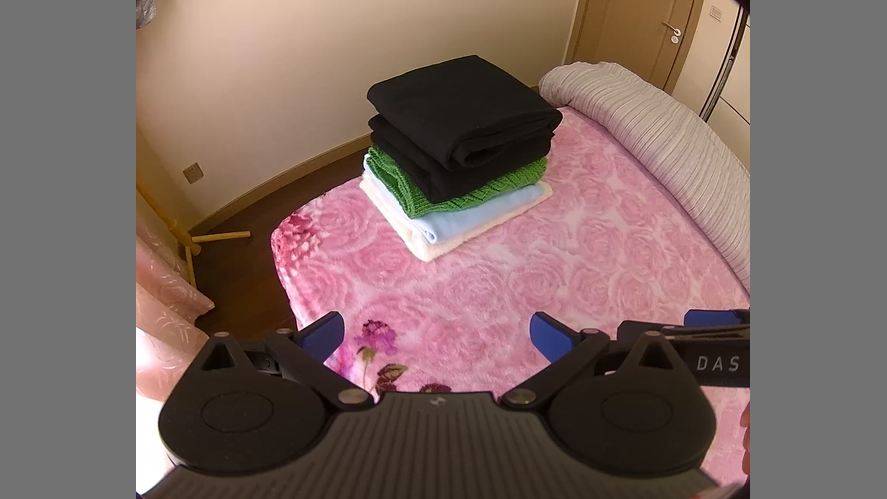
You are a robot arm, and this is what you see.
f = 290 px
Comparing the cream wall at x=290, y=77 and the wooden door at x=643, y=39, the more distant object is the wooden door.
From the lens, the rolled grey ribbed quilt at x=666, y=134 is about 58 centimetres away.
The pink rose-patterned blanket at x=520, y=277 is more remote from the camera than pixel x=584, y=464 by 41 centimetres.
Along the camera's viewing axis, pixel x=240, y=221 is 111 centimetres out.
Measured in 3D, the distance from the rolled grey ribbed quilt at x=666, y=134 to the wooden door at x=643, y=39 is 140 centimetres.
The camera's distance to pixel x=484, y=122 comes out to 31 centimetres.
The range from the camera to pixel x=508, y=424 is 5 centimetres.
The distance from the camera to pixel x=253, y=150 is 102 centimetres.
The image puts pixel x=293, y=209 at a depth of 117 centimetres.
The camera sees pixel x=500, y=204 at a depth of 44 centimetres.
